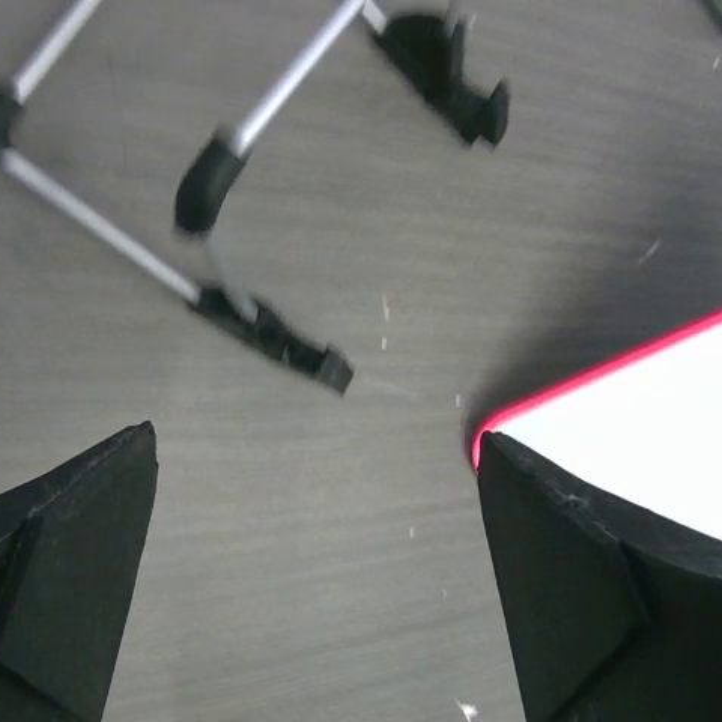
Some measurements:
**In the left-right direction, how far is the red strip from the fingers? A rough figure will do.**
right 11 centimetres

**Looking down the gripper's axis, how far ahead of the tips is the red strip? A rough figure will do.**
12 centimetres

